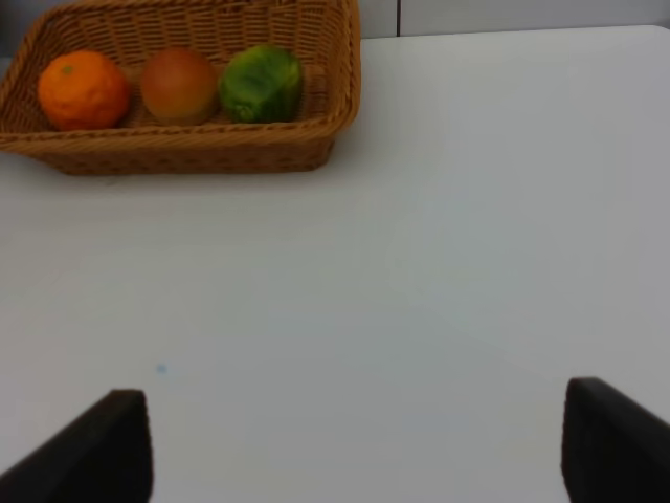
depth to the surface at 51,80	519mm
the tan basket near 190,152/the surface at 519,26 farther from lens	the surface at 519,26
estimated 3D distance, the tan basket near 190,152 to the surface at 51,80	139mm
the surface at 482,366 depth	397mm
the surface at 296,78 depth (from camera)	507mm
the surface at 30,253 distance from the surface at 482,366	345mm
